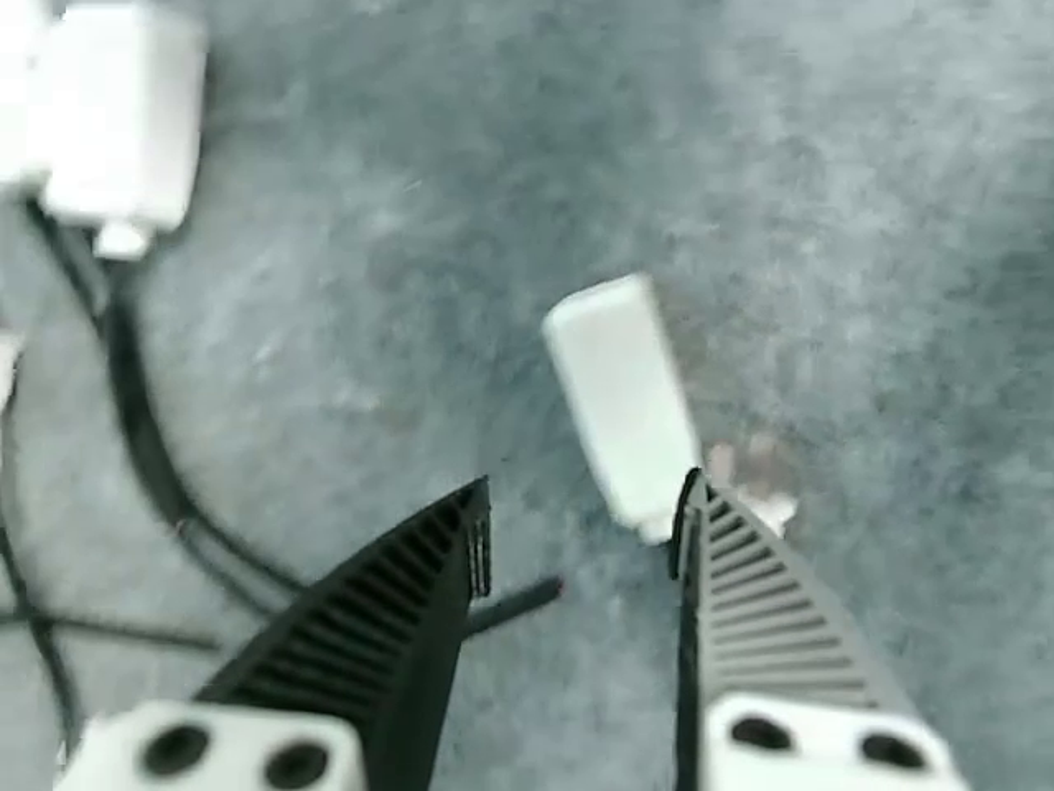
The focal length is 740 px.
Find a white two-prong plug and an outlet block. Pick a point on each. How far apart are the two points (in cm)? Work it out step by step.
White two-prong plug: pixel (616, 404), depth ≈ 17.1 cm
Outlet block: pixel (111, 111), depth ≈ 17.8 cm
Difference across the image ≈ 13.8 cm
Depth difference = 17.8 − 17.1 = 0.7 cm
Total distance = √(difference across the image² + depth difference²) = √(13.8² + 0.7²) = 13.8 cm
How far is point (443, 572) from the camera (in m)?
0.11
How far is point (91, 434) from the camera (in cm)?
21.7
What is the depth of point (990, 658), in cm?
16.7
